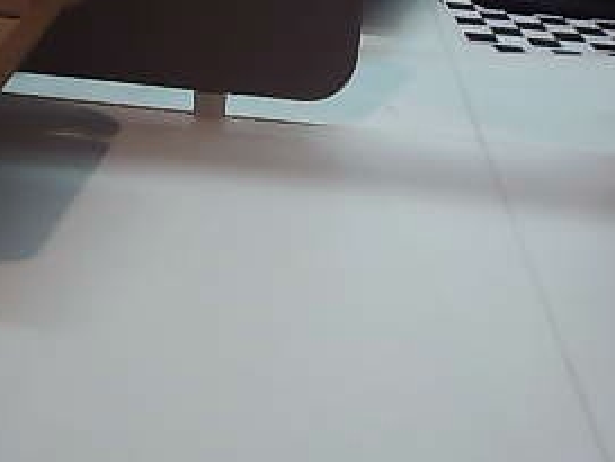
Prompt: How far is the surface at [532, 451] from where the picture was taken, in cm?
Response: 42 centimeters

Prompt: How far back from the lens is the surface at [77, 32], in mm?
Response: 707 millimeters

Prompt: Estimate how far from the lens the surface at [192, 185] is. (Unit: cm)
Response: 62 centimeters

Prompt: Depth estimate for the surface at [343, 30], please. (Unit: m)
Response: 0.70 meters

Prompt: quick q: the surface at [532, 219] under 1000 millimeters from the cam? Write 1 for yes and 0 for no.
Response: 1

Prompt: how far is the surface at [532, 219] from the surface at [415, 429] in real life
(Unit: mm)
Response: 244 millimeters

